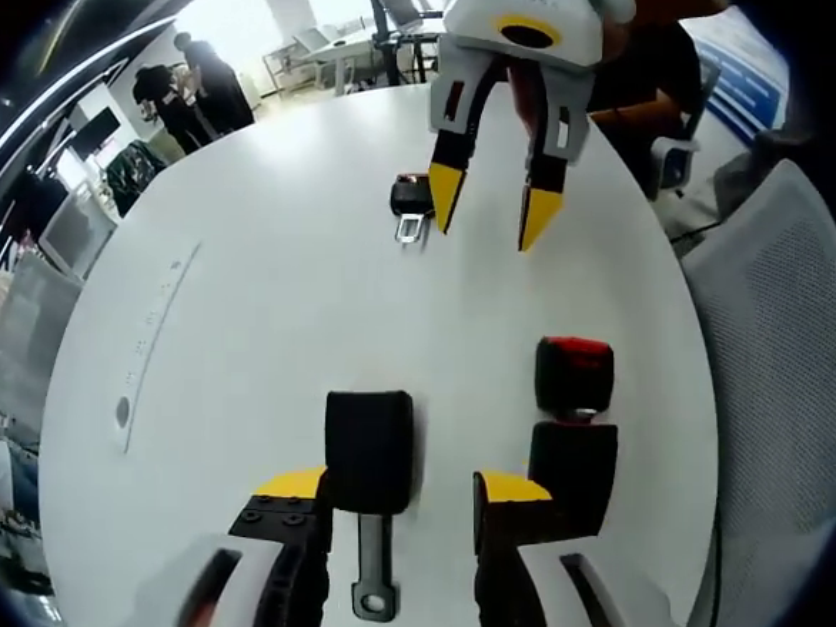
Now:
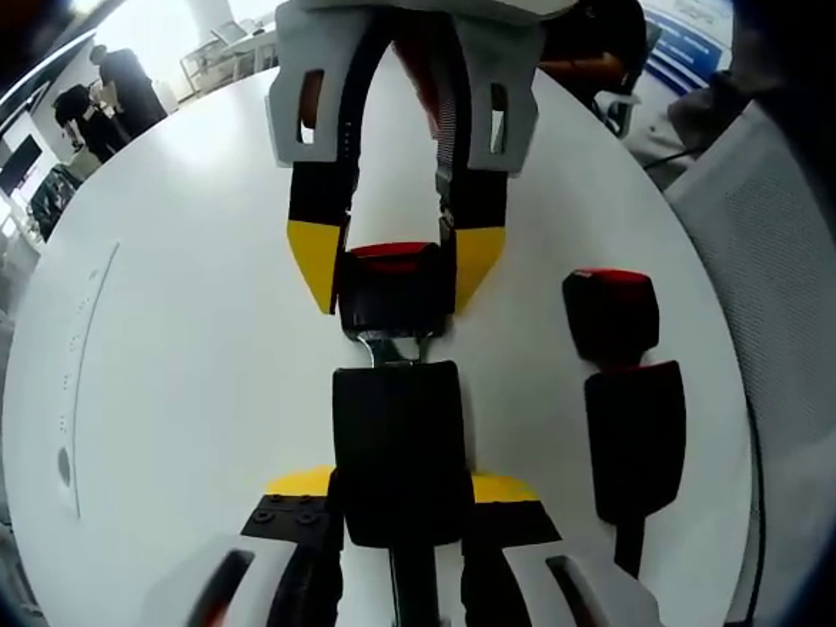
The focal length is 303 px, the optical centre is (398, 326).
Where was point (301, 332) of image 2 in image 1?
[338, 351]
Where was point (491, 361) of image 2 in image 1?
[467, 397]
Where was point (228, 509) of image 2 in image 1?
[259, 465]
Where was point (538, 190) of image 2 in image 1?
[550, 257]
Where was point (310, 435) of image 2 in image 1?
hidden
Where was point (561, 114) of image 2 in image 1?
[599, 175]
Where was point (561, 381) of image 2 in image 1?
[520, 423]
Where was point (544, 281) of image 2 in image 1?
[529, 341]
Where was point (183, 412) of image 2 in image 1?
[241, 391]
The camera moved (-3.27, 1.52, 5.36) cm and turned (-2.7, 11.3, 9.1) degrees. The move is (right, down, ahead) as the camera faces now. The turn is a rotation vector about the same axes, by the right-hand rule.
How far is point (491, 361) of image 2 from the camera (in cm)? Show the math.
Same point in image 1: (467, 397)
Lens distortion: small
Corrected for the turn = (467, 397) rotated by (2.7, -11.3, -9.1) degrees = (415, 374)
Parallax in x = 415 - 491 = -76 px
Pixels from centre = 415 - 398 = 17 px
Depth = (focal length * move right - pixels from centre * move ahead) / parallax = (303 * (-3.27) - 17 * 5.36) / (-76) = (-990.81 - 91.12) / (-76) = -1081.93 / (-76) = 14.2 cm
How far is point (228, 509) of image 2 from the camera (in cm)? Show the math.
Same point in image 1: (259, 465)
Lens distortion: too large to triangulate
Estimated depth: about 12.1 cm
